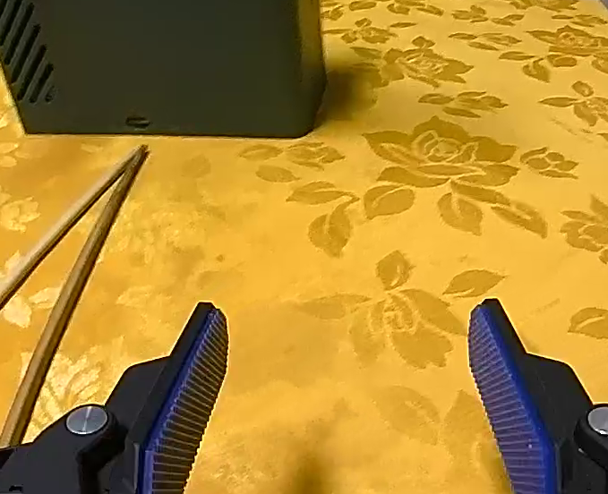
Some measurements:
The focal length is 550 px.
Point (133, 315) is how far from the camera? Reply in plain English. Measured from the camera, point (133, 315) is 22.4 cm away.
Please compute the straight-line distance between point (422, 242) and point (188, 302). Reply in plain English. Taking depth into account, point (422, 242) and point (188, 302) are 10.4 cm apart.
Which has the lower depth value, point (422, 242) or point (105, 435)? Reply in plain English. Weighing point (422, 242) against point (105, 435) for camera distance, the nearer is point (105, 435).
